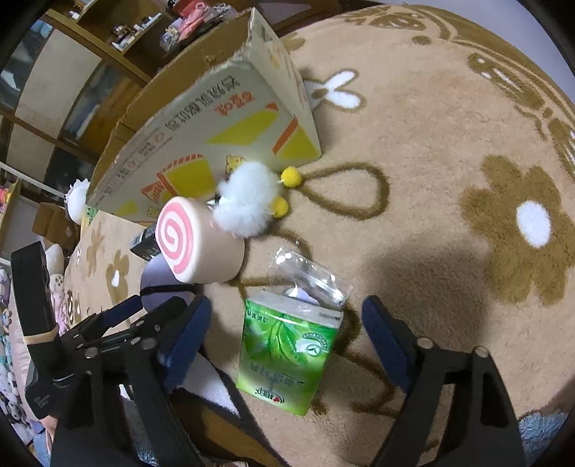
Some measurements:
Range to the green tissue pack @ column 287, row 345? 0.108m
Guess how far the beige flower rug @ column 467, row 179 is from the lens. 0.113m
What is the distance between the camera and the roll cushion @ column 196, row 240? 0.144m
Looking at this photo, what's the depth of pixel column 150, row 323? 0.125m
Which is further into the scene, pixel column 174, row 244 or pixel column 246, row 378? Pixel column 174, row 244
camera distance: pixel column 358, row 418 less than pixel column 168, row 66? Yep
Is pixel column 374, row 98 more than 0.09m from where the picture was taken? Yep
